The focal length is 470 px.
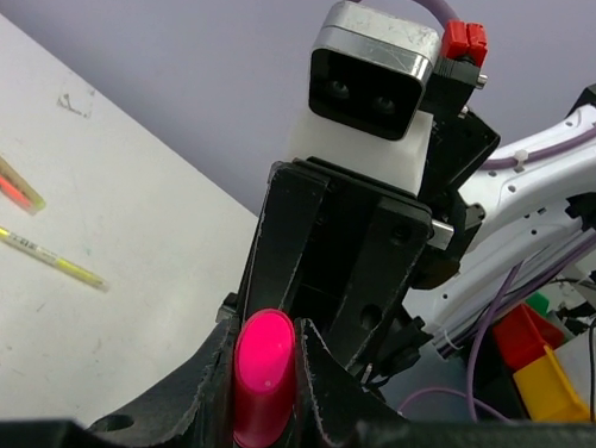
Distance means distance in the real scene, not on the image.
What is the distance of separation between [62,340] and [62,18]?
0.573 meters

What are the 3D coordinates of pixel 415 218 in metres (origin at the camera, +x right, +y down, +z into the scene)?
(0.043, -0.002, 0.169)

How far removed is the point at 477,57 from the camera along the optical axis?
17.2cm

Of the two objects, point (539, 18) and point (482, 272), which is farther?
point (539, 18)

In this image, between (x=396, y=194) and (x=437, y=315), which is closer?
(x=396, y=194)

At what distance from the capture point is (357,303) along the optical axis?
0.171 meters

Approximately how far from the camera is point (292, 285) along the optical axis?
17.5 cm

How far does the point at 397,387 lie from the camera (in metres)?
0.684

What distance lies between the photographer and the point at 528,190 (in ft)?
1.161

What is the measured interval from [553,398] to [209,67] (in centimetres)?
74.5

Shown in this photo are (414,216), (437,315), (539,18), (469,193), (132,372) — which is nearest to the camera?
(414,216)

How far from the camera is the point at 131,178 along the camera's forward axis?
2.018 feet

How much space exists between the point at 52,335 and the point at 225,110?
478 mm

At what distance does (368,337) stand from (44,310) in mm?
333

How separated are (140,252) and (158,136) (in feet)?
1.070

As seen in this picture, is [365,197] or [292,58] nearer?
[365,197]

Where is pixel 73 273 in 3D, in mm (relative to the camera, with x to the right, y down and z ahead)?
(-213, 47, 437)

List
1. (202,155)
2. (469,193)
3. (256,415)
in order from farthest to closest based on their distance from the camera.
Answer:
(202,155)
(469,193)
(256,415)

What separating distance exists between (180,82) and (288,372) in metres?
0.716

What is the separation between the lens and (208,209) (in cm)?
68.9

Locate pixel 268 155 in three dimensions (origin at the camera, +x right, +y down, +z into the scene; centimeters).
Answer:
(-5.0, -11.4, 78.4)

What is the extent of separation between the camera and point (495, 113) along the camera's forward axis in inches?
27.32

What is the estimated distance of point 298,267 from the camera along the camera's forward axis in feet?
0.575
